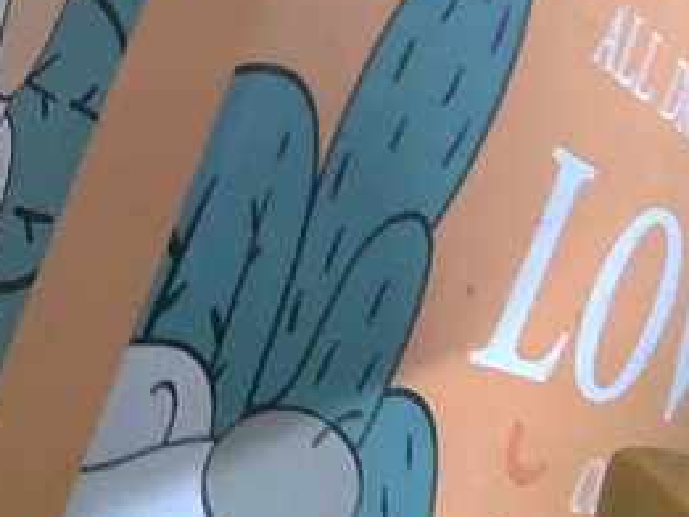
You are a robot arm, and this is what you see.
viewer distance to pixel 299,22 (centimeters) = 7.7
pixel 98,346 camera distance (centimeters) = 7.7
direct distance pixel 547,307–pixel 336,233 (centimeters) = 3.9
deeper of pixel 257,38 and pixel 323,439 = pixel 323,439
